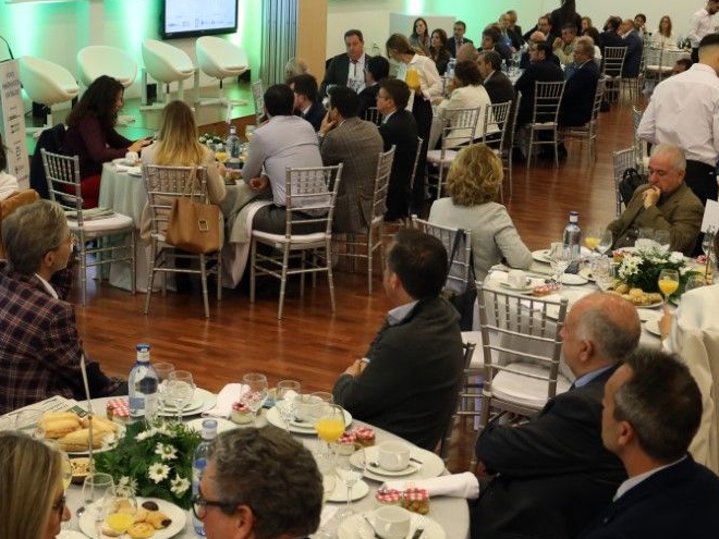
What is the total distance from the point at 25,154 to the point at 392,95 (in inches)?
110

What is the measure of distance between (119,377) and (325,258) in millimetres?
2327

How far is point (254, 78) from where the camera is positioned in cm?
1558

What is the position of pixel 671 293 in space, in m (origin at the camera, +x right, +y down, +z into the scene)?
(1.32, 0.10, 5.03)

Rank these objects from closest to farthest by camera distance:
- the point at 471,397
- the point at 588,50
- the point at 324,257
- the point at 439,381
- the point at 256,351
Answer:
the point at 439,381
the point at 471,397
the point at 256,351
the point at 324,257
the point at 588,50

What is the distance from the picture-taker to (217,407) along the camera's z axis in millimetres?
3567

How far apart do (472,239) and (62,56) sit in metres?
7.77

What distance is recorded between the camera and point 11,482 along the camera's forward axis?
208 cm

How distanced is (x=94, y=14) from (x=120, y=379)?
24.8 ft

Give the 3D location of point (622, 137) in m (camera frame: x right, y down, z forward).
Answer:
(3.31, -1.67, 14.89)

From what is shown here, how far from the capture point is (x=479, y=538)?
3.38m

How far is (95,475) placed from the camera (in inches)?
117

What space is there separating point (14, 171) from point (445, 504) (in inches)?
242

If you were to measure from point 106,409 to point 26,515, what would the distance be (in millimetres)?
1447

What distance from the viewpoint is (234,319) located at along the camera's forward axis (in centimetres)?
729

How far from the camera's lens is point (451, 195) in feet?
19.0

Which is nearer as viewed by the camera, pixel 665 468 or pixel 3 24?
pixel 665 468

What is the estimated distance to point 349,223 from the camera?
7.91 meters

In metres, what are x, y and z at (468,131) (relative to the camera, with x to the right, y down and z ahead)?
(0.97, -1.23, 10.42)

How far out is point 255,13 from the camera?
15.4 m

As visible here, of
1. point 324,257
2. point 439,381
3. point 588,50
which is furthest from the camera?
point 588,50

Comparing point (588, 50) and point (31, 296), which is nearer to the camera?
point (31, 296)
